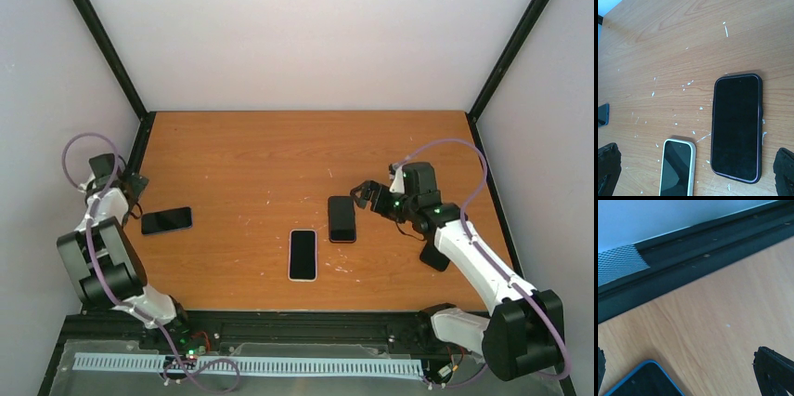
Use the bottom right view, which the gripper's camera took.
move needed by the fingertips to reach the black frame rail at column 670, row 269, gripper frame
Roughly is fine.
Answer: 1cm to the left, 2cm up and 12cm forward.
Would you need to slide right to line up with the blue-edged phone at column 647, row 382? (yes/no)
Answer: No.
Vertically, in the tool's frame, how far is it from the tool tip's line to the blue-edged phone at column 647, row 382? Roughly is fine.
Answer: 7cm down.
